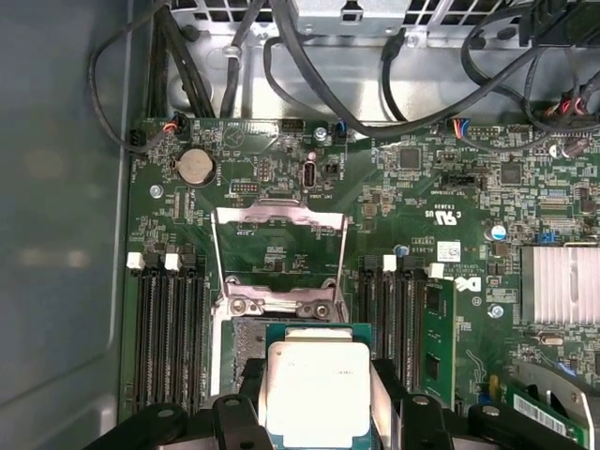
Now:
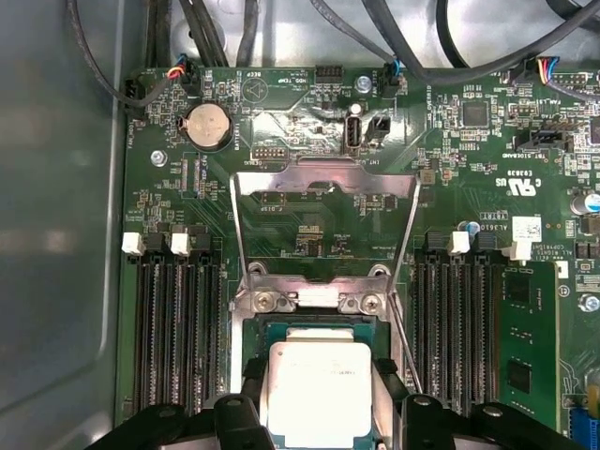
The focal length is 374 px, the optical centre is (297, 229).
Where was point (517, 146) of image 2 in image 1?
[442, 185]
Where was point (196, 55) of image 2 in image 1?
[187, 105]
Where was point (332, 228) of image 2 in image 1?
[293, 249]
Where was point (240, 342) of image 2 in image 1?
[219, 339]
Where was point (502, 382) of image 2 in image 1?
[422, 372]
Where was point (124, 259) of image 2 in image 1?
[128, 272]
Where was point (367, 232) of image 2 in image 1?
[322, 252]
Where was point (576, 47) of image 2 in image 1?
[496, 102]
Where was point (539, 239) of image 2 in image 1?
[458, 260]
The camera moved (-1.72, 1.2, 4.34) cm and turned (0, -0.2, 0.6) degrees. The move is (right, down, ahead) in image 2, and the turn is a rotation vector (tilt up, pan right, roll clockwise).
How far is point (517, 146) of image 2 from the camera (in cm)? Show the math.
Same point in image 1: (442, 185)
Lens distortion: small
Without the rotation = (442, 185) rotated by (0, 0.2, -0.6) degrees = (443, 183)
Disparity in x = 443 − 517 = -74 px
Pixels from centre = 443 − 297 = 146 px
Depth = (focal length × move right − pixels from centre × move ahead) / disparity = (374 × (-1.72) − 146 × 4.34) / (-74) = (-643.28 − 633.64) / (-74) = -1276.92 / (-74) = 17.3 cm
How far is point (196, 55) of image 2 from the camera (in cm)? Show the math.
Same point in image 1: (187, 105)
Lens distortion: small
Without the rotation = (187, 105) rotated by (0, 0.2, -0.6) degrees = (187, 106)
Disparity in y = 106 − 55 = 51 px
Pixels from centre = 106 − 229 = -123 px
Depth = (focal length × move down − pixels from centre × move ahead) / disparity = (374 × 1.2 − (-123) × 4.34) / 51 = (448.8 − (-533.82)) / 51 = 982.62 / 51 = 19.3 cm
